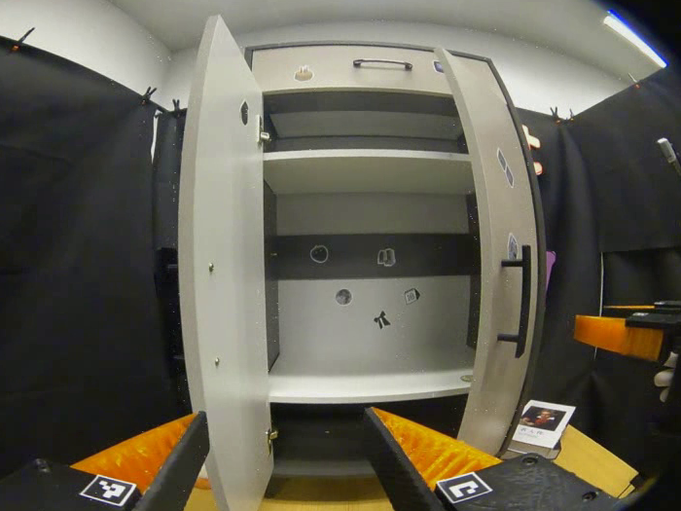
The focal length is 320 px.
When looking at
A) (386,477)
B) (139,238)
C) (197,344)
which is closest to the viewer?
(386,477)

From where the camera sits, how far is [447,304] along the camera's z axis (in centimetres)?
75.7

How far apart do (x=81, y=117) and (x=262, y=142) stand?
2.309ft

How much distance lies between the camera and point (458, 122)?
61.3cm

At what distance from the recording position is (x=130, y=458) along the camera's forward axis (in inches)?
2.85

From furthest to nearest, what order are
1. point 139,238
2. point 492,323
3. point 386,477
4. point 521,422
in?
point 139,238 > point 521,422 > point 492,323 > point 386,477

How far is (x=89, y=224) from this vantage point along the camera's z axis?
0.704m

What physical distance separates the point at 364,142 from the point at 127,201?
779mm

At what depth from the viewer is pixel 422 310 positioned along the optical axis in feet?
2.469

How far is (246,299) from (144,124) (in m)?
1.029

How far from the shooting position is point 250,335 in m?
0.370

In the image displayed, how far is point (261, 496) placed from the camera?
13.60 inches

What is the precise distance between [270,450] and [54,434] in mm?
687

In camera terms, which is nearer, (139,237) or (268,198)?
(268,198)

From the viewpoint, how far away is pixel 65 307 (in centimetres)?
60.3

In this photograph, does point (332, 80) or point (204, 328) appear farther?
point (332, 80)

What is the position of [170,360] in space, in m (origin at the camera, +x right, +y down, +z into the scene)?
(-0.645, 0.456, 1.022)

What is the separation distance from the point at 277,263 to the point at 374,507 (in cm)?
67.5

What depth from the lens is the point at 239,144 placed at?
351mm

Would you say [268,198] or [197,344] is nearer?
[197,344]

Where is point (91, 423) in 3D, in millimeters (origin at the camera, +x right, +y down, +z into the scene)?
(-734, 574, 592)

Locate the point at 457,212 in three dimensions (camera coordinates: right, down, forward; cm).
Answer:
(30.0, -12.6, 75.7)

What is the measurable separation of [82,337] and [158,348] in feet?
1.153
